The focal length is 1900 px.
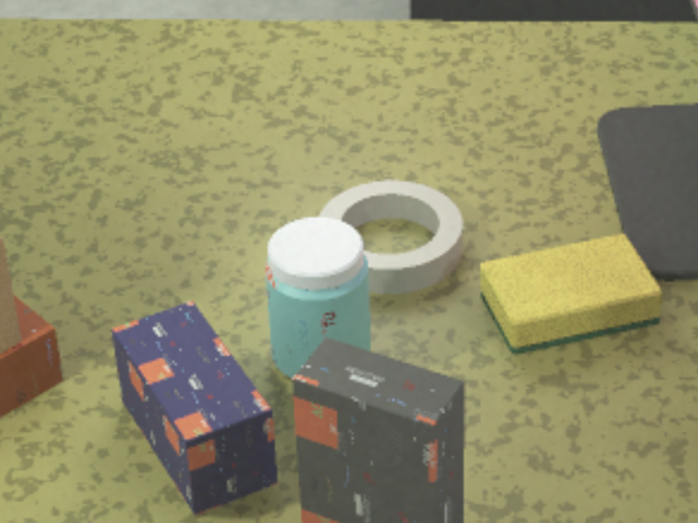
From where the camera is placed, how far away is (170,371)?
1.27 meters

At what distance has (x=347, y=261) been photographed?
1.30 meters

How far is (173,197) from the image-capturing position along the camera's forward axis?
60.48 inches

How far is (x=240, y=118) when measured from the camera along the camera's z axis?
1.62 meters

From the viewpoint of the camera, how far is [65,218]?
59.78 inches

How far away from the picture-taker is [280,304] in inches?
51.77

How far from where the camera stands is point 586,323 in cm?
137.4

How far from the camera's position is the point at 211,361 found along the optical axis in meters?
1.27
